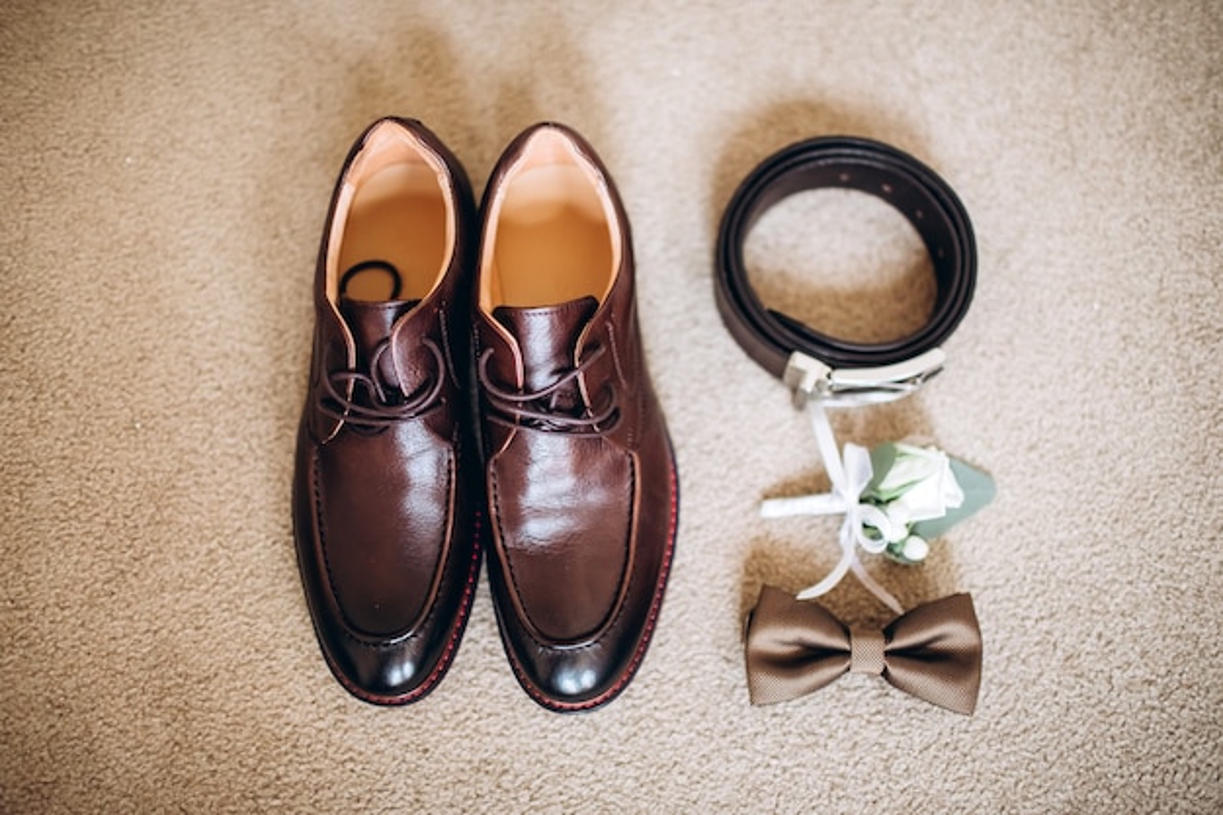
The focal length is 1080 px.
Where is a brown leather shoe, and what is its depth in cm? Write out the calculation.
Pixel: (569, 428)
Opposite edges: (546, 124), (587, 704)
Size in pixels = sqrt((587 - 546)^2 + (704 - 124)^2) = 581 px
Physical size ≈ 28.1 cm
Distance = focal length * physical size / size in pixels = 1080 * 28.1 / 581 = 52.2 cm
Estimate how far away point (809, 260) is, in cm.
63.4
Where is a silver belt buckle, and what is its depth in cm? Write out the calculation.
Pixel: (858, 380)
Opposite edges: (786, 384), (942, 368)
Size in pixels = sqrt((942 - 786)^2 + (384 - 368)^2) = 157 px
Physical size ≈ 8.1 cm
Distance = focal length * physical size / size in pixels = 1080 * 8.1 / 157 = 55.7 cm
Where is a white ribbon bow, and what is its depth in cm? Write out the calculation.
Pixel: (841, 503)
Opposite edges: (813, 401), (893, 610)
Size in pixels = sqrt((893 - 813)^2 + (610 - 401)^2) = 224 px
Physical size ≈ 11.5 cm
Distance = focal length * physical size / size in pixels = 1080 * 11.5 / 224 = 55.4 cm
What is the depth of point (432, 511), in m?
0.525
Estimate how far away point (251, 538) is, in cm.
57.9
